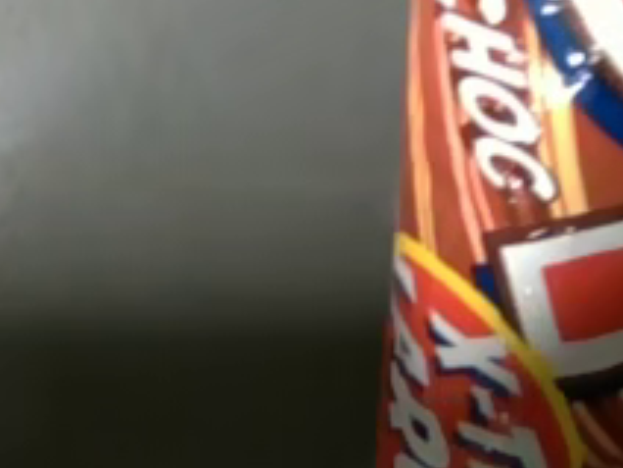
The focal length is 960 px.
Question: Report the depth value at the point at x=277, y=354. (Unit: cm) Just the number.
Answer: 8.9

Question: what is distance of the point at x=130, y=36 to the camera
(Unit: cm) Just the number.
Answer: 8.0

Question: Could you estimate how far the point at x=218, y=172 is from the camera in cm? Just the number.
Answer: 8.4

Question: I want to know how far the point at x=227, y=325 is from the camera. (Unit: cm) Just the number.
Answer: 8.7

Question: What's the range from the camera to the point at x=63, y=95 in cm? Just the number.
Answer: 8.0

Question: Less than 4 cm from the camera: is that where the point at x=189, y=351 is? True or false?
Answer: false

